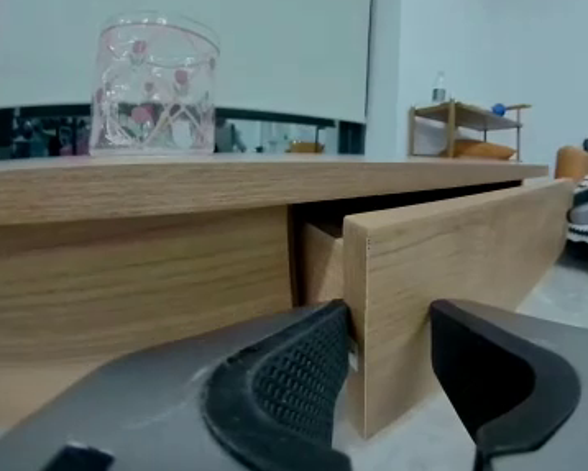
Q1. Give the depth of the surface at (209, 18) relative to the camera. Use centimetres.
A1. Approximately 77.2 cm

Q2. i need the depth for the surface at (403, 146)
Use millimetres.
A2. Approximately 1003 mm

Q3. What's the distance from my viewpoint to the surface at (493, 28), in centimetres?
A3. Approximately 96.9 cm

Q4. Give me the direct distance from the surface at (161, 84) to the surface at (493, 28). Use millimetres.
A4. Approximately 2142 mm

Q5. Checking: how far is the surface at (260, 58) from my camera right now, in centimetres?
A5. Approximately 88.8 cm

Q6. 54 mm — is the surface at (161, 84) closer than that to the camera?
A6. No

